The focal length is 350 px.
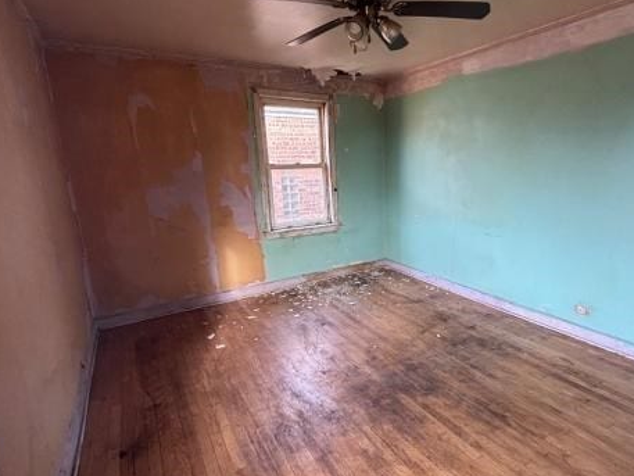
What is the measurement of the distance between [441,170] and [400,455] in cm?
293

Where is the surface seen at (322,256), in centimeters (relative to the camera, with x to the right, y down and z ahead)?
(11, 23, 446)

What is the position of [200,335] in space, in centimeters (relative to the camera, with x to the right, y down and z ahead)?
(-99, 85, 324)

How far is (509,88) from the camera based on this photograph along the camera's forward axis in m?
2.87

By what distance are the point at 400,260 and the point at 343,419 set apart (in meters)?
2.94

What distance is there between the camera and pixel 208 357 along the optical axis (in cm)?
284

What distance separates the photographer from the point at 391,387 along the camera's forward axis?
2.24m

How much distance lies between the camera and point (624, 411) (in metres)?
1.80

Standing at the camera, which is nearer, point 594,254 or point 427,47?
point 594,254

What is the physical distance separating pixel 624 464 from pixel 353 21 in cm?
261

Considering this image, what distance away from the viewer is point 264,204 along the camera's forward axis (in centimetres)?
400

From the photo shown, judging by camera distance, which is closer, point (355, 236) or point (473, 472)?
point (473, 472)

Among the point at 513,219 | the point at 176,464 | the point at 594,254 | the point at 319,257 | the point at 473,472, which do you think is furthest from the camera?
the point at 319,257

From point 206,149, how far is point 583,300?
365cm

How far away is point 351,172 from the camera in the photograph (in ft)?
14.6

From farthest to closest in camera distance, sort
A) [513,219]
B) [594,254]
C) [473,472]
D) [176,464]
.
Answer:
[513,219], [594,254], [176,464], [473,472]

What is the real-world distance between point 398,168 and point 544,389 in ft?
9.93

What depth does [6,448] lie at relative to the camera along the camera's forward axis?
3.87 feet

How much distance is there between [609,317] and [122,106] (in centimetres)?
436

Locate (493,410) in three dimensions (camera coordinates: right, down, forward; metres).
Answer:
(1.04, 1.00, 1.93)

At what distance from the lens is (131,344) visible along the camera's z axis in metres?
3.16

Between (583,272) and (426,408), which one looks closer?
(426,408)

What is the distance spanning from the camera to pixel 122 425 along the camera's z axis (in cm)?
217
